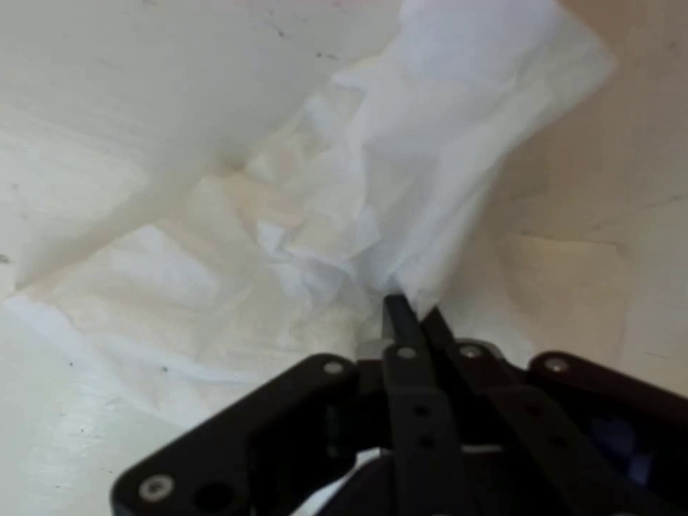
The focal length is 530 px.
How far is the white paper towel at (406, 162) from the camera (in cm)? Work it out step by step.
Physical size: about 17.9 cm
Edge pixels: (118, 379), (585, 28)
Size in the image = sqrt((585 - 118)^2 + (379 - 28)^2) = 584 px
Distance from the camera = focal length * physical size / size in the image = 530 * 17.9 / 584 = 16.2 cm
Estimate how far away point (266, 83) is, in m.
0.150
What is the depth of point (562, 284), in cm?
20.3
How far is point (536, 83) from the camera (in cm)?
14.7
